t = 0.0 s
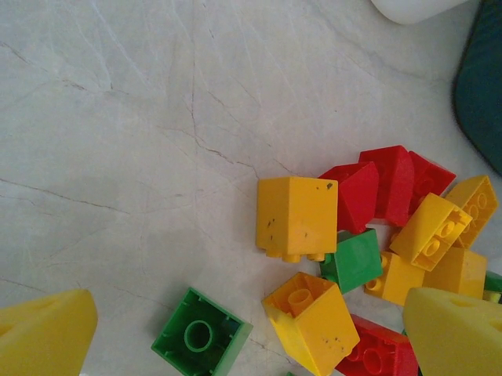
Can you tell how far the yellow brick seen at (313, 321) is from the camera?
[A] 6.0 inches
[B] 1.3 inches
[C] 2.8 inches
A
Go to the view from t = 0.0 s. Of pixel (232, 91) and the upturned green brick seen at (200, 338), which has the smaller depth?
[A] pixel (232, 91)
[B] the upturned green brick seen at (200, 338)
B
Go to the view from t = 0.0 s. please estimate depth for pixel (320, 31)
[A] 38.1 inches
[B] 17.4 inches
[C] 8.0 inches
C
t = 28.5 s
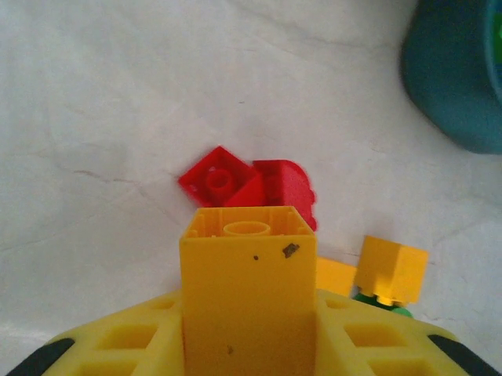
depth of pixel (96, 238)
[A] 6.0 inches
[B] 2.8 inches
A
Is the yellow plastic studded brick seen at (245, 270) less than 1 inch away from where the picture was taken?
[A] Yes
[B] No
B
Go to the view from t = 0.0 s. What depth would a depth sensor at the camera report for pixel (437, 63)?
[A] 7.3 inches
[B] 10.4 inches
B
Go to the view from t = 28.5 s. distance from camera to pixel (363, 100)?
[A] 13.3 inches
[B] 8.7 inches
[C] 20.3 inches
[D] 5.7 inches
B
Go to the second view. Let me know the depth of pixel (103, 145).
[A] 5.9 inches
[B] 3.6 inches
A
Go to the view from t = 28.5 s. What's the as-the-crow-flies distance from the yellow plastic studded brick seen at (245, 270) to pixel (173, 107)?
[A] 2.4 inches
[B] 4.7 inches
B
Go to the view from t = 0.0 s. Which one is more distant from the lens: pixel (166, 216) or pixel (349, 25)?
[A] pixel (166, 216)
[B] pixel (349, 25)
B
